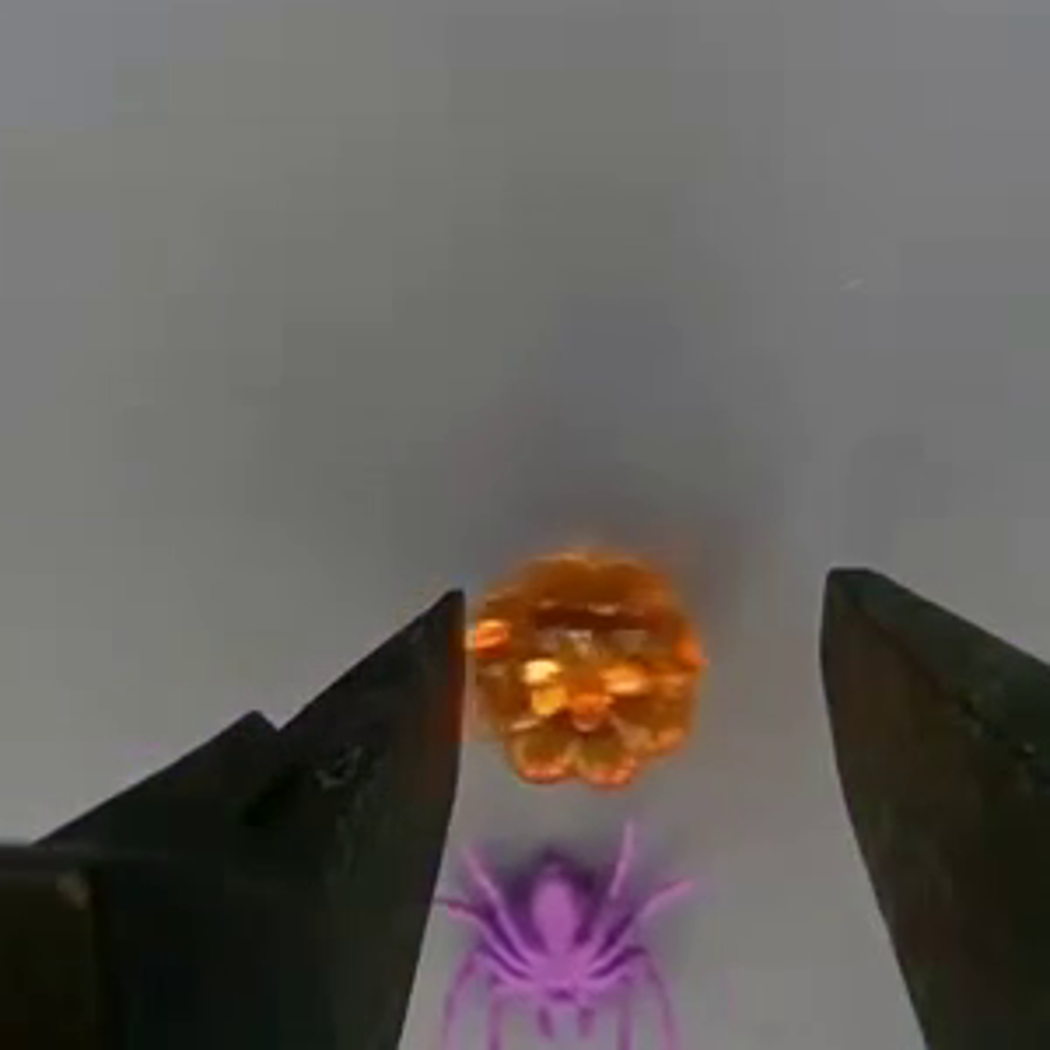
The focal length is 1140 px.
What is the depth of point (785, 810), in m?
0.121
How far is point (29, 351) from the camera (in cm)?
11.0
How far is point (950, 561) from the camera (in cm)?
11.5
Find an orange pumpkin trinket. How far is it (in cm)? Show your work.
Location: (586, 666)
Opposite edges: (586, 551), (586, 782)
Span in pixels = 782 - 551 = 231 px
Real span ≈ 2.3 cm
Depth = focal length · real span / span in pixels = 1140 · 2.3 / 231 = 11.4 cm
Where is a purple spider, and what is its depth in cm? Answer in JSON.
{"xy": [561, 929], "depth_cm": 12.4}
